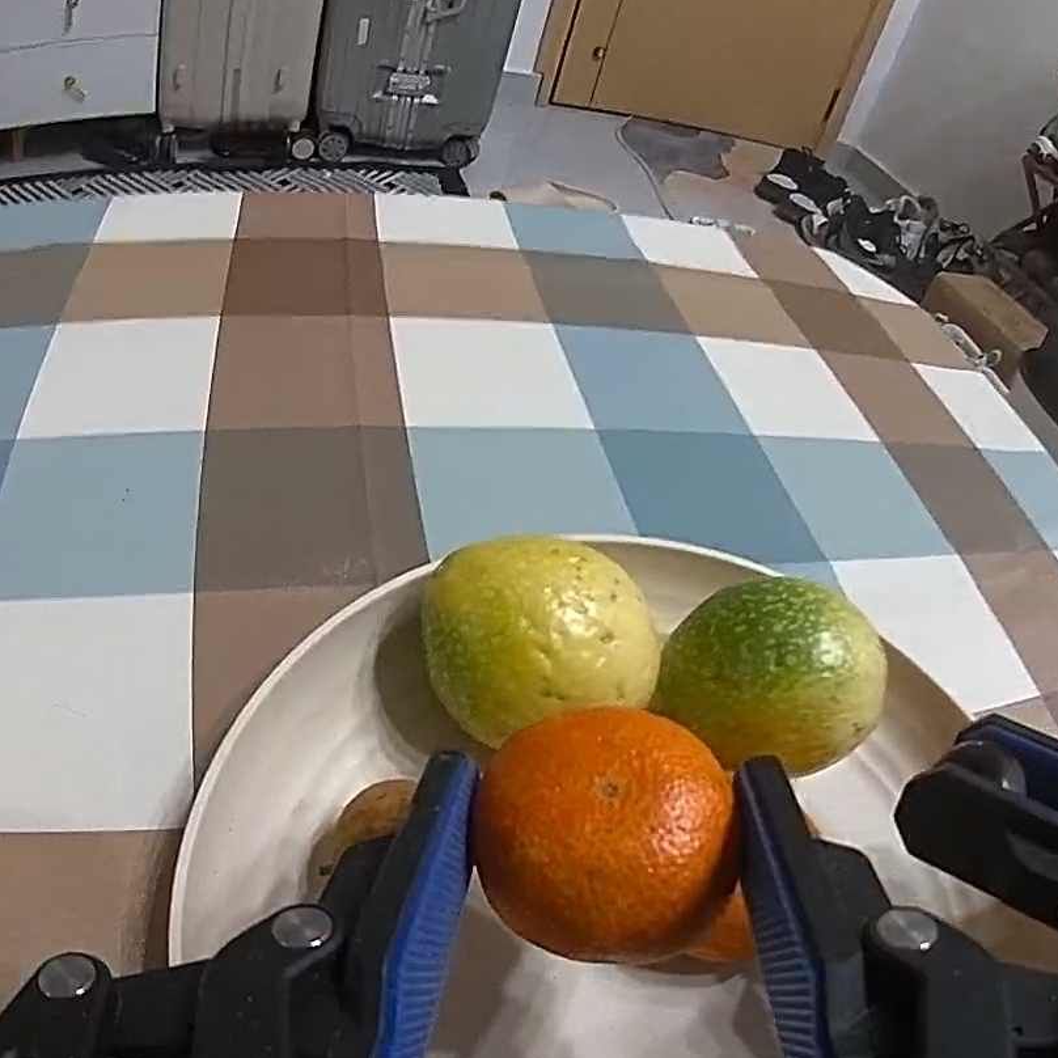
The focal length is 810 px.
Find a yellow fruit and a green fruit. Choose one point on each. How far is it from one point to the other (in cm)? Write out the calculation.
Yellow fruit: at (534, 635), depth ≈ 15.2 cm
Green fruit: at (777, 667), depth ≈ 16.6 cm
Gap in the image plane ≈ 5.0 cm
Depth gap = 16.6 - 15.2 = 1.4 cm
Total distance = √(gap in the image plane² + depth gap²) = √(5.0² + 1.4²) = 5.2 cm
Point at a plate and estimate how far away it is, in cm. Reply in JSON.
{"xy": [261, 792], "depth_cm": 14.2}
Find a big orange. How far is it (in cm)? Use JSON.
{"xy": [609, 830], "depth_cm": 10.5}
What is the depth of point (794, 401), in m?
0.33
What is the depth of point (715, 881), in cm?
10.9
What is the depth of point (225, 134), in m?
1.26
